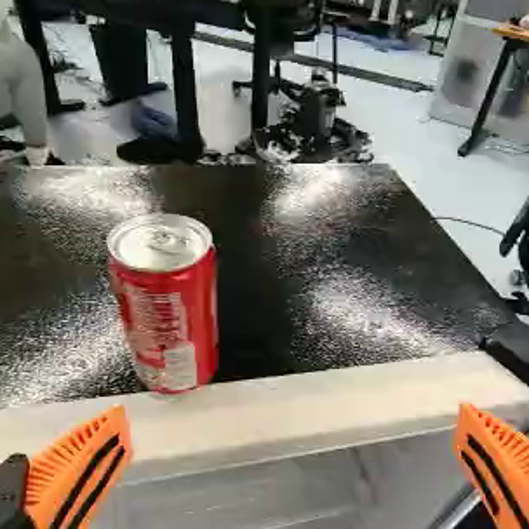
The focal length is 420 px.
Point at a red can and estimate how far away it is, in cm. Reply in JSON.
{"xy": [162, 253], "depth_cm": 21.3}
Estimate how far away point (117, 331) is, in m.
0.305
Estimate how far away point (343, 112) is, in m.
3.164
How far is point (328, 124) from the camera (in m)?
2.302
